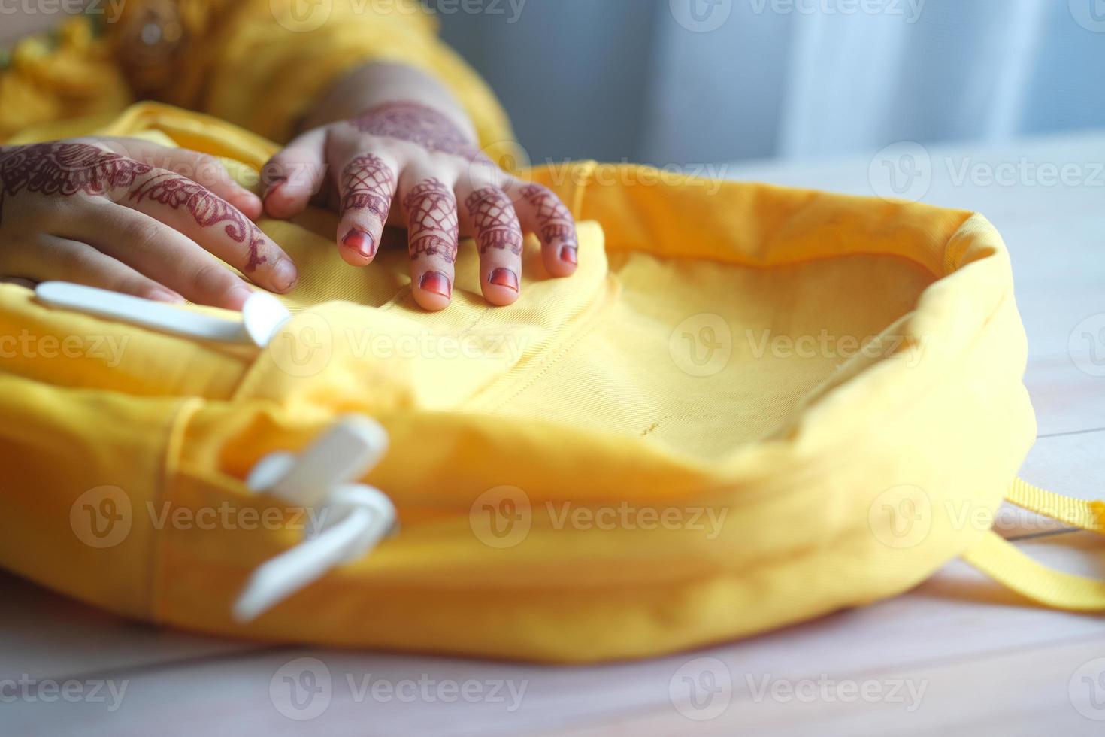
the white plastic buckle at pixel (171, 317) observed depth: 343 mm.
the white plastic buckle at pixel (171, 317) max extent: 60 mm.
